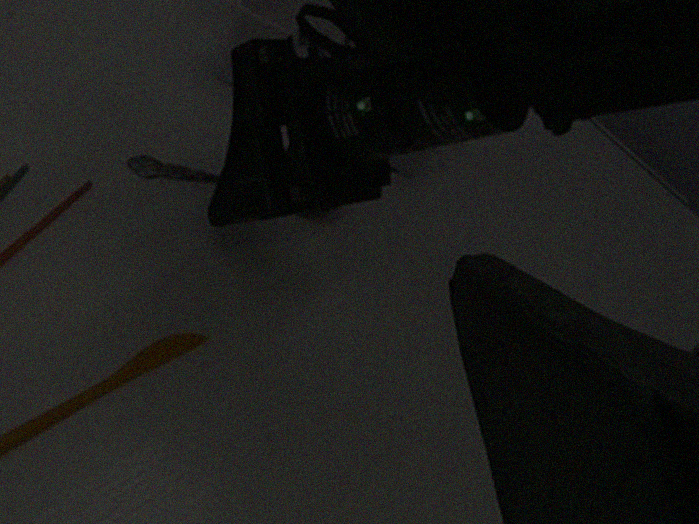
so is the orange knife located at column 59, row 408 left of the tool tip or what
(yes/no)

yes

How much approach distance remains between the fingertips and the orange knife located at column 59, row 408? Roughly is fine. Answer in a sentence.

Along where the gripper points, the separation between its tips and the orange knife located at column 59, row 408 is 11 centimeters.

